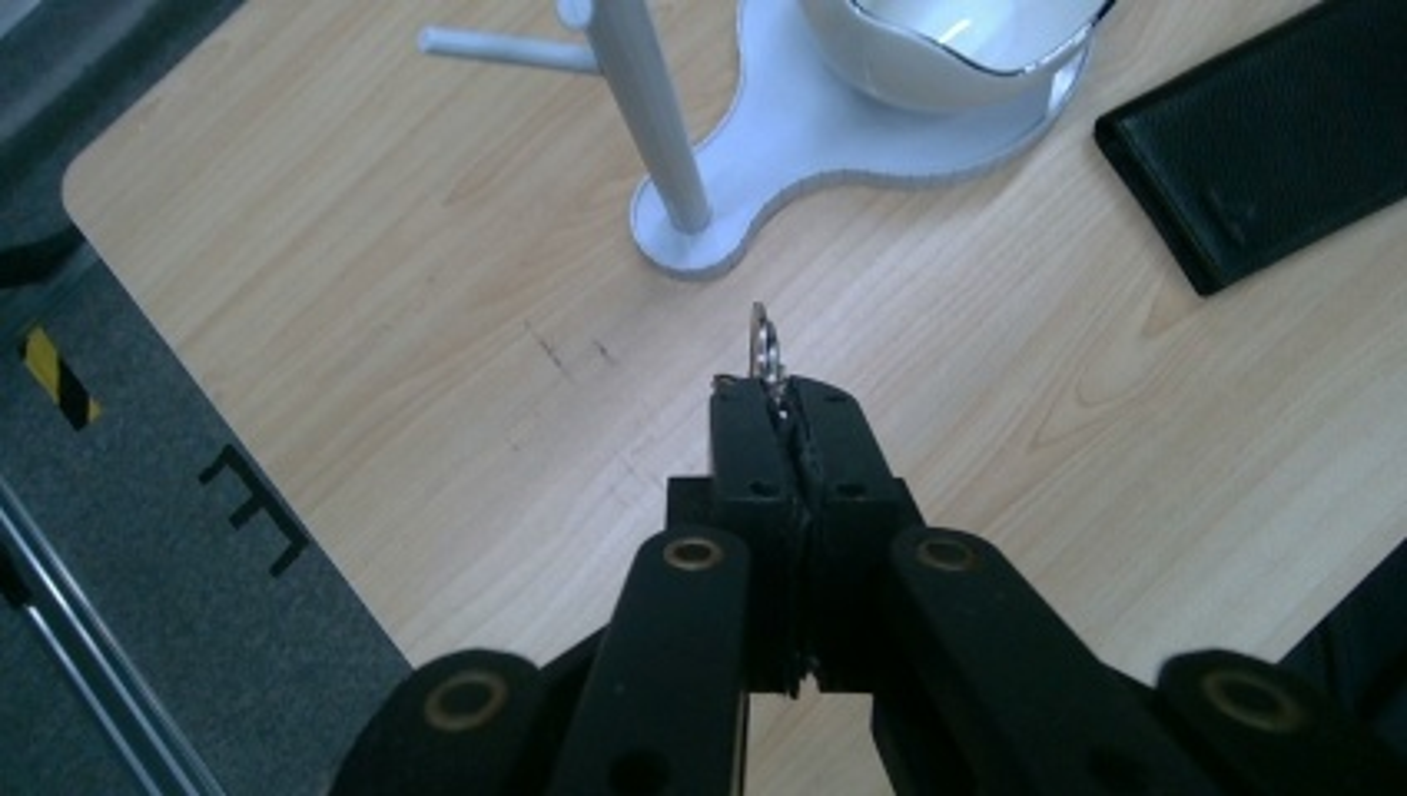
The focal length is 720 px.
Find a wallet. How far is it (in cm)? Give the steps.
Pixel: (1252, 150)
Opposite edges: (1239, 48), (1333, 231)
Size in pixels = √((1333 - 1239)² + (231 - 48)²) = 206 px
True size ≈ 9.0 cm
Distance from the camera = focal length · true size / size in pixels = 720 · 9.0 / 206 = 31.5 cm
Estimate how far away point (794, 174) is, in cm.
33.6
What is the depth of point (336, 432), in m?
0.36
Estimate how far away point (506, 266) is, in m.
0.36
